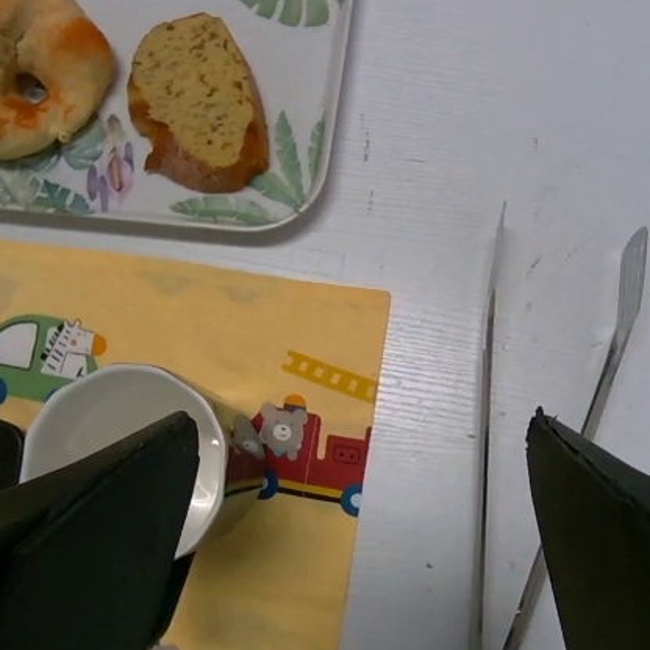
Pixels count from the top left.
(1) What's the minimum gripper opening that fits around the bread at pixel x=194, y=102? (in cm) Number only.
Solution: 7.9
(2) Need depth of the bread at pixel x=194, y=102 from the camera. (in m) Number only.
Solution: 0.360
